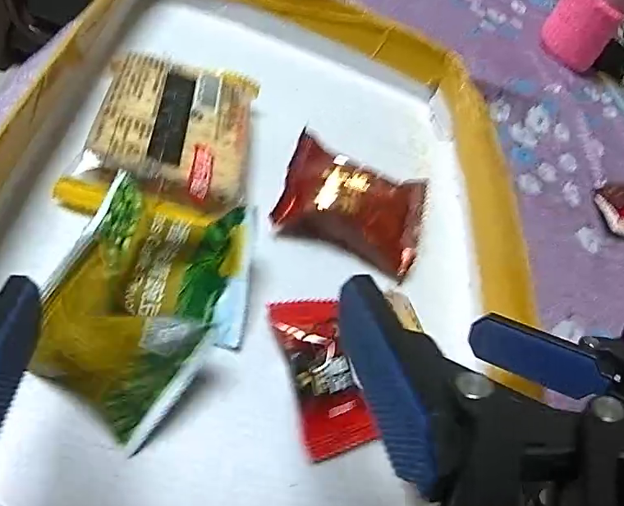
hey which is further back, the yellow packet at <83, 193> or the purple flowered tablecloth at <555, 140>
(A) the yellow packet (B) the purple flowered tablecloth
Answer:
B
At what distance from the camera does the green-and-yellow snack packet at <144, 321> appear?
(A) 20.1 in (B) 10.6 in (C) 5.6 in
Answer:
C
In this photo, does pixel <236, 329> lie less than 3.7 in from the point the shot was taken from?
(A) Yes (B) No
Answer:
B
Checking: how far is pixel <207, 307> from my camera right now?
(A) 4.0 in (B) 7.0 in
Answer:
B
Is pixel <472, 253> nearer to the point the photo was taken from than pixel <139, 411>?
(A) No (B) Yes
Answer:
A
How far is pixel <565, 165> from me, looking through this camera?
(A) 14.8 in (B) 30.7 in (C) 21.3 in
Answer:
A
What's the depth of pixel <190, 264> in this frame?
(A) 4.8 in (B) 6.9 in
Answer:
B
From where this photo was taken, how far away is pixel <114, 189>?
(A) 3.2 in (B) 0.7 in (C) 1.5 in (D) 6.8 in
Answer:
D
